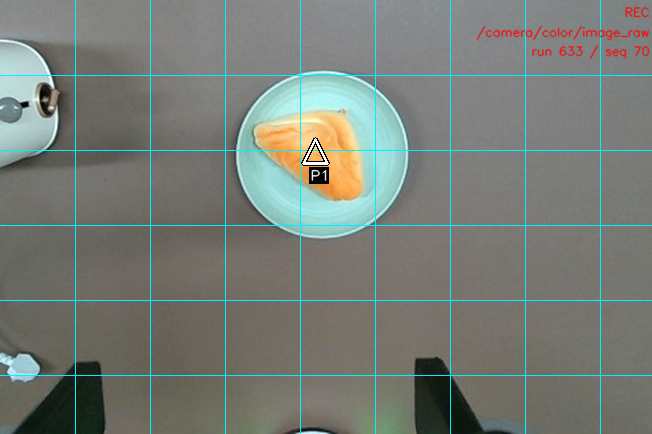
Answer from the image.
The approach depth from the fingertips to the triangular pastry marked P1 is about 44.0 centimeters.
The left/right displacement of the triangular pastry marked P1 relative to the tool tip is 2.7 centimeters to the right.
